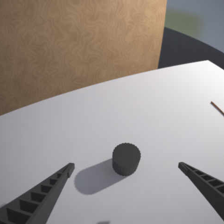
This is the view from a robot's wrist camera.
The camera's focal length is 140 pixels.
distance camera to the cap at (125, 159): 16.3 cm
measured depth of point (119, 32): 57.5 cm
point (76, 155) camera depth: 19.8 cm
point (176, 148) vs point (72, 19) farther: point (72, 19)
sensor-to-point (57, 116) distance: 25.5 cm
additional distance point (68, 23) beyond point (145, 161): 26.5 cm
